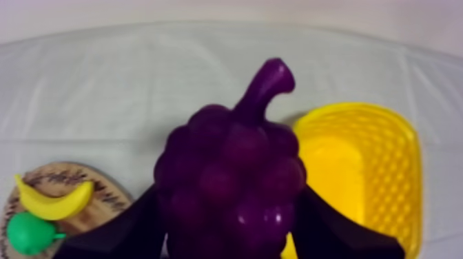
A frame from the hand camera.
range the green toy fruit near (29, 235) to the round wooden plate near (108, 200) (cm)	13.5
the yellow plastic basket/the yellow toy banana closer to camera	yellow toy banana
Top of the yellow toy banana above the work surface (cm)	3.7
